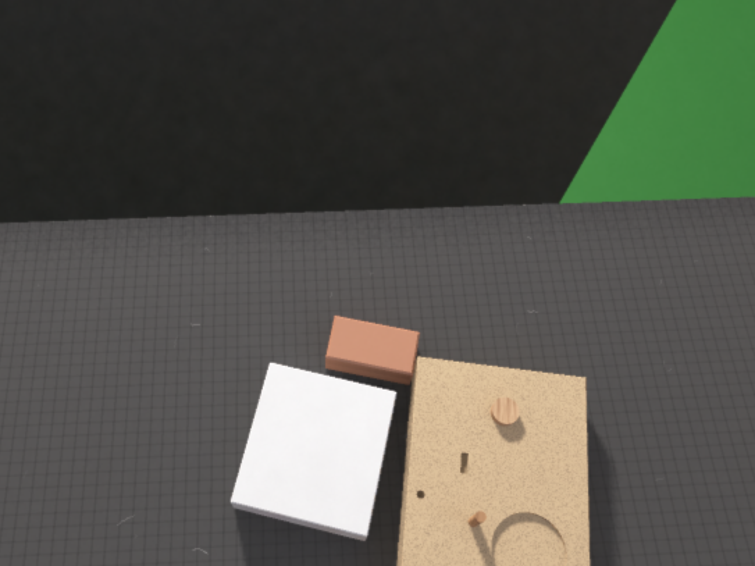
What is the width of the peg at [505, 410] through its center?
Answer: 1.8 cm
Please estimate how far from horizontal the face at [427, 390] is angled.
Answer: 0 degrees
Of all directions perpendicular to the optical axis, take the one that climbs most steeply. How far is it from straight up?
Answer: 65 degrees
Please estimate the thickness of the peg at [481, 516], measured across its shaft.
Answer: 0.7 cm
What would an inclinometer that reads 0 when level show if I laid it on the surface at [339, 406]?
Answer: 0 degrees
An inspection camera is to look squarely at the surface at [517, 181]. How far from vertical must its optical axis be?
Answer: 90 degrees
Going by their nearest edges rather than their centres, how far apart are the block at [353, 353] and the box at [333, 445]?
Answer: 1.3 cm
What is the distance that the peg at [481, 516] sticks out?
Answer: 2.5 cm
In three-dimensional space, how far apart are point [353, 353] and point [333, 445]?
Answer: 6.7 cm
